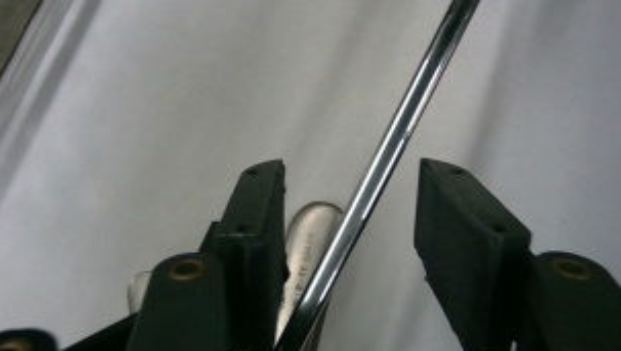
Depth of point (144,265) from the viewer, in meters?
about 0.151 m
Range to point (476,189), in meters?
about 0.086 m
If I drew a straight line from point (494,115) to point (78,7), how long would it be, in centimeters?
about 17.1 cm
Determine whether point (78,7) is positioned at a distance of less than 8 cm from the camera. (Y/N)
N
